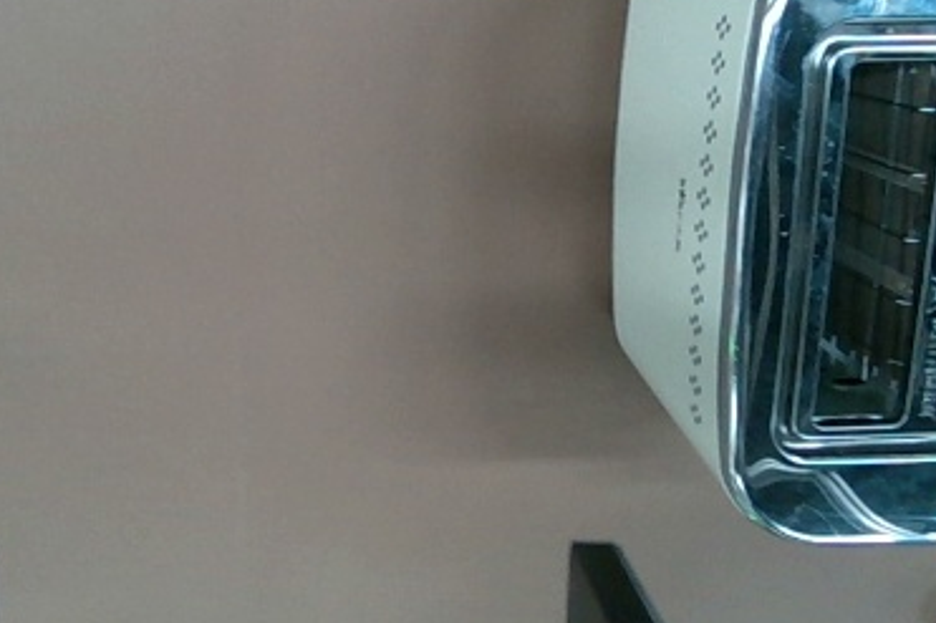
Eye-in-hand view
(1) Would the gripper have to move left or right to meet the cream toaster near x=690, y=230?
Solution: I'm going with right.
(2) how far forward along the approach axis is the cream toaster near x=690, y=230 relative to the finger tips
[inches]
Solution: 9.4 in more.
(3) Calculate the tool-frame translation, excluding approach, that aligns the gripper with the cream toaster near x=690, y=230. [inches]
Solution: It's 5.9 in to the right and 0.9 in up.
